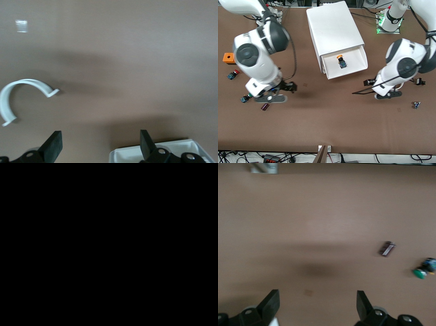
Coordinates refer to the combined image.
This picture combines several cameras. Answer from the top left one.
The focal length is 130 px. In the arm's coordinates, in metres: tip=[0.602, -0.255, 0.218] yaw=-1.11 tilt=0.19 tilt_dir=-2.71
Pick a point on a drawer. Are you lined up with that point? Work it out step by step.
Drawer: at (129, 154)
Where the gripper would land: (106, 82)
Gap right in the picture ≈ 0.070 m
Gap up in the picture ≈ -0.241 m
Picture right, in the arm's axes = (cos(yaw), sin(yaw)) = (cos(-1.11), sin(-1.11)) = (0.445, -0.896)
Picture up, in the arm's axes = (-sin(yaw), cos(yaw)) = (0.896, 0.445)
Move = gap right · picture right + gap up · picture up = 0.070 · (0.445, -0.896) + (-0.241) · (0.896, 0.445) = (-0.185, -0.170) m
New position = tip + move = (0.602, -0.255) + (-0.185, -0.170) = (0.417, -0.425) m
Length of the move = √((-0.185)² + (-0.170)²) = 0.251 m
Lined up (within 0.02 m)? 0.251 ≥ 0.02, so no
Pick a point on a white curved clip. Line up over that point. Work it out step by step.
White curved clip: at (5, 99)
Where the gripper would land: (106, 82)
Gap right in the picture ≈ -0.302 m
Gap up in the picture ≈ -0.046 m
Picture right, in the arm's axes = (cos(yaw), sin(yaw)) = (cos(-1.11), sin(-1.11)) = (0.445, -0.896)
Picture up, in the arm's axes = (-sin(yaw), cos(yaw)) = (0.896, 0.445)
Move = gap right · picture right + gap up · picture up = -0.302 · (0.445, -0.896) + (-0.046) · (0.896, 0.445) = (-0.176, 0.250) m
New position = tip + move = (0.602, -0.255) + (-0.176, 0.250) = (0.426, -0.005) m
Length of the move = √((-0.176)² + 0.250²) = 0.306 m
Lined up before the move (within 0.02 m)? 0.306 ≥ 0.02, so no
